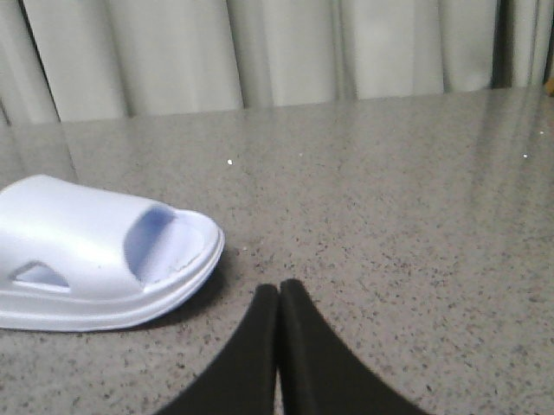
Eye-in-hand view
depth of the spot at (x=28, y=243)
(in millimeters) 219 mm
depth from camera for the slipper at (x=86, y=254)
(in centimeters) 21.9 cm
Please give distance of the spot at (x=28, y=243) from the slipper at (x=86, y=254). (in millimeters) 30 mm
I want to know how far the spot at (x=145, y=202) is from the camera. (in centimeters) 26.8 cm
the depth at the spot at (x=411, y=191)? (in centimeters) 34.3 cm
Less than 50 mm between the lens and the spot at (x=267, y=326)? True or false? false
